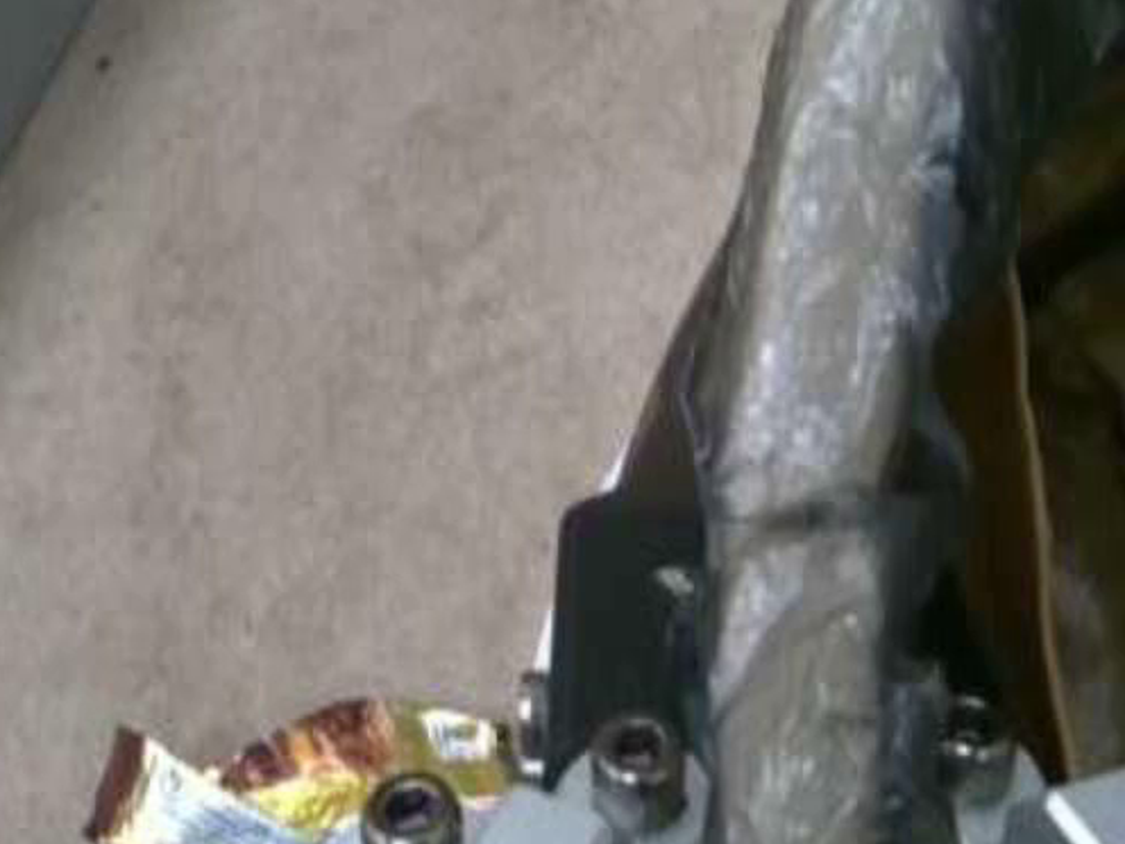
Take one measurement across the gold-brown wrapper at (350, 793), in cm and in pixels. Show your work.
Real size ≈ 18.0 cm
Edges: (84, 828), (509, 773)
Apparent size = √((509 − 84)² + (828 − 773)²) = 429 px
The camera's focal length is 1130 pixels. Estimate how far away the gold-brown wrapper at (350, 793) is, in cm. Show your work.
Depth = focal length × real size ÷ apparent size = 1130 × 18.0 ÷ 429 = 47.4 cm
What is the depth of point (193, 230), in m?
0.706
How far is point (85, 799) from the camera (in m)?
0.533
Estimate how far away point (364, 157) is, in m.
0.715
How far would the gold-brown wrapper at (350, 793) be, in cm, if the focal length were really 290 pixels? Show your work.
Depth = focal length × real size ÷ apparent size = 290 × 18.0 ÷ 429 = 12.2 cm
